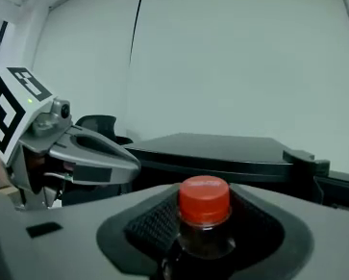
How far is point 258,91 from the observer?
74.5 centimetres

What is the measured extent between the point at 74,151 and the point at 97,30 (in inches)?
59.76

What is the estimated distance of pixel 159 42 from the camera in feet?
2.95

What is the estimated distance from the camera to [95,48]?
1.11 metres

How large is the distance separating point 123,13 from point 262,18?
1.14 meters

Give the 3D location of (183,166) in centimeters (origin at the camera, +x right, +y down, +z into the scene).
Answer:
(1.5, 4.8, 27.1)

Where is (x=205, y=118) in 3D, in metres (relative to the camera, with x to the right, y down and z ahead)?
(0.190, -0.130, 0.883)

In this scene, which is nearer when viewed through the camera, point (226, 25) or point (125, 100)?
point (226, 25)

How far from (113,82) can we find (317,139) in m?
1.54

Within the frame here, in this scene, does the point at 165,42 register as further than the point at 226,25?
Yes

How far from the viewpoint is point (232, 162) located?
0.23 meters

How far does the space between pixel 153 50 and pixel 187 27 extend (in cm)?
29.2

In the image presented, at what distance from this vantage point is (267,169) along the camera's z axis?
0.21 metres

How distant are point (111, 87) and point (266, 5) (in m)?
1.33

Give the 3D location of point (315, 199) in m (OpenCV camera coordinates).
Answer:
(0.181, 0.091, 0.135)

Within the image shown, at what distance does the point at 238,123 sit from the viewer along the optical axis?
82.1cm

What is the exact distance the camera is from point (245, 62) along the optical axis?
2.427ft

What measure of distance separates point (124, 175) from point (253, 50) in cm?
96.9

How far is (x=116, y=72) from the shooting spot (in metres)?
1.06

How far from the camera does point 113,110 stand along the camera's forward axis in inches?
43.88

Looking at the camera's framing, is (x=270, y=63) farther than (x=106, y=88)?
No
